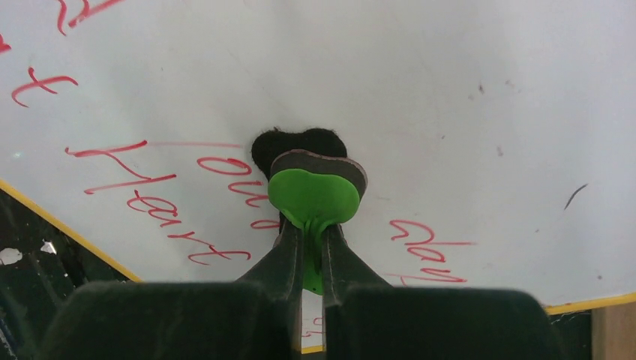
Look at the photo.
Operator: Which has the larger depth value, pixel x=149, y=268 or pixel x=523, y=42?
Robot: Pixel x=149, y=268
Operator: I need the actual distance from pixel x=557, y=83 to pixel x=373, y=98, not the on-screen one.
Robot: Approx. 0.063 m
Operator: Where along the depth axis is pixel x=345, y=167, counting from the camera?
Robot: Approx. 0.124 m
